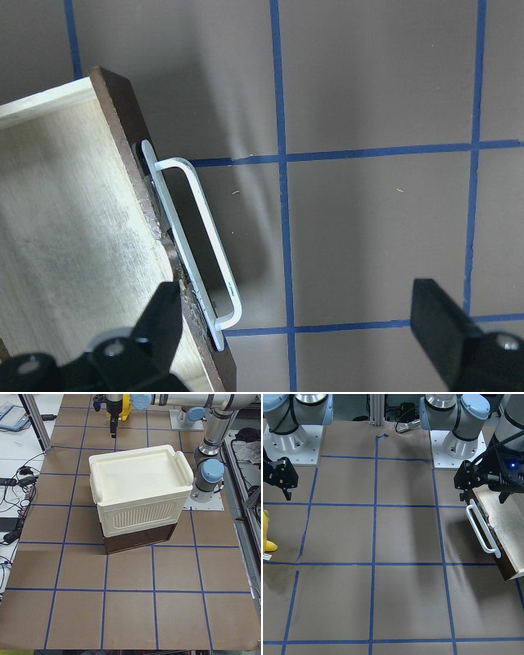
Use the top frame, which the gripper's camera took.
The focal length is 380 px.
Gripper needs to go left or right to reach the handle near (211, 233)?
I'd say left.

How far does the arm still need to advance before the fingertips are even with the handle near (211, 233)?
0.173 metres.

